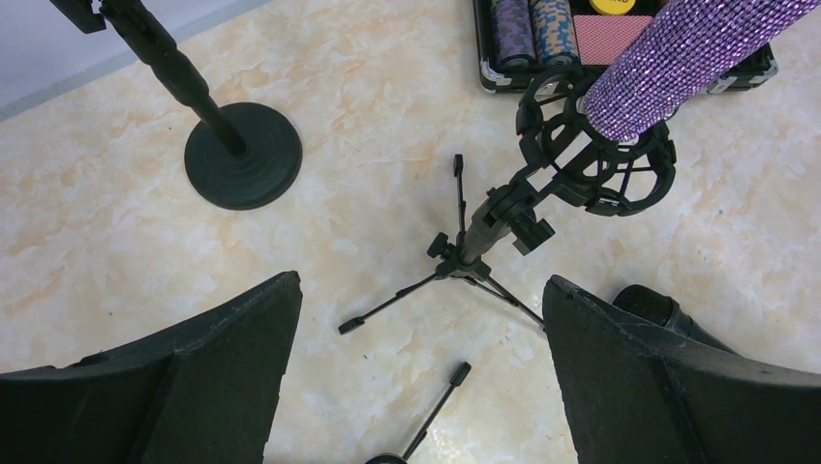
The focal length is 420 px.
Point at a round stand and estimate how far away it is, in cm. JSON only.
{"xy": [243, 181], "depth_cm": 38.8}
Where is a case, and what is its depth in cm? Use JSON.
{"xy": [756, 70], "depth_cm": 41.6}
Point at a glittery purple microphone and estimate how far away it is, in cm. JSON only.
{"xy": [702, 34], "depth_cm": 15.4}
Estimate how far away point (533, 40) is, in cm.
41.6
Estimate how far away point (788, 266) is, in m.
0.400
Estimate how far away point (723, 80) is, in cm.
41.5
